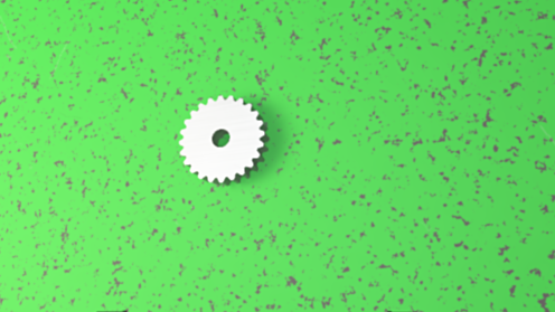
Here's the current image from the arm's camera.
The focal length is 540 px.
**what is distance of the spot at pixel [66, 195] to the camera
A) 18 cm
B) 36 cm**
B

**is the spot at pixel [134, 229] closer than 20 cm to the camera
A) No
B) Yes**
A

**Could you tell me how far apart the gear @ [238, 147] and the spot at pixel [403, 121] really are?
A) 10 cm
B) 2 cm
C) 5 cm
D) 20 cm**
A

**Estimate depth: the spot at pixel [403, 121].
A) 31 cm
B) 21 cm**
A

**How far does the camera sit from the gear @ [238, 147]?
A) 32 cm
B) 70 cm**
A

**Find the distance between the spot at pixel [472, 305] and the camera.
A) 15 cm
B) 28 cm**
B

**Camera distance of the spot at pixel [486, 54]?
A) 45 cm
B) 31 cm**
B

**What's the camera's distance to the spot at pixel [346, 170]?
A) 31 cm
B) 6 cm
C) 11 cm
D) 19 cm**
A

